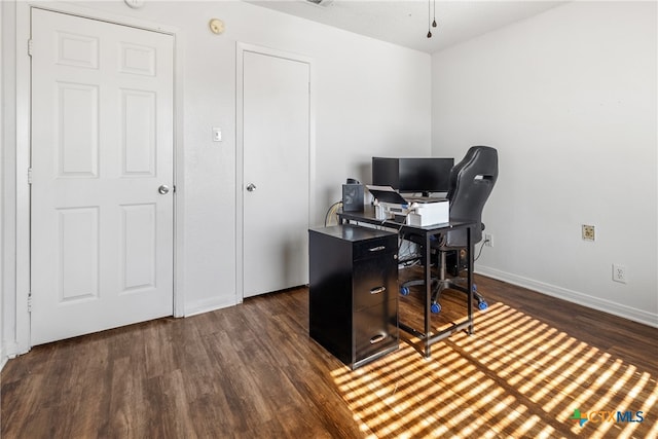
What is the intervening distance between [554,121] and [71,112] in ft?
11.6

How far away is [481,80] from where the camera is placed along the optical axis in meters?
3.45

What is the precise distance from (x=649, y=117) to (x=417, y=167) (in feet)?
5.40

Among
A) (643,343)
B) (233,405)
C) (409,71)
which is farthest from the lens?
(409,71)

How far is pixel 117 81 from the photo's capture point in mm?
2262

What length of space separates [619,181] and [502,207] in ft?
3.09

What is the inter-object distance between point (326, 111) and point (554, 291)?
253cm

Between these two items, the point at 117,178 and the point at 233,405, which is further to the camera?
the point at 117,178

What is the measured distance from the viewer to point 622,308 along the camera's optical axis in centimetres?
255

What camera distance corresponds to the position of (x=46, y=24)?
2053 mm

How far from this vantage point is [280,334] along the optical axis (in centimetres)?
227

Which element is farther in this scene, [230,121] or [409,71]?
[409,71]

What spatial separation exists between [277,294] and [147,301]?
100 cm

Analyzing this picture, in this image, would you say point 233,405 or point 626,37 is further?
point 626,37

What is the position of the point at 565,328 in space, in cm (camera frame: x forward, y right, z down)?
(235, 159, 73)

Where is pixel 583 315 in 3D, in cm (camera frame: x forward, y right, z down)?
(258, 187, 70)

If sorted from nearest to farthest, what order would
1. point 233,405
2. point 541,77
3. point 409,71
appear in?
point 233,405, point 541,77, point 409,71

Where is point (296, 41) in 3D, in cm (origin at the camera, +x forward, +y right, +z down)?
(299, -28, -152)

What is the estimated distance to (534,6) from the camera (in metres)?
2.82

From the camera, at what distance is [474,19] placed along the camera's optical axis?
120 inches

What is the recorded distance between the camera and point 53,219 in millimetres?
2135

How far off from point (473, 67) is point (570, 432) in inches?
126

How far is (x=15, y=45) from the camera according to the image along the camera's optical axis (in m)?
1.98
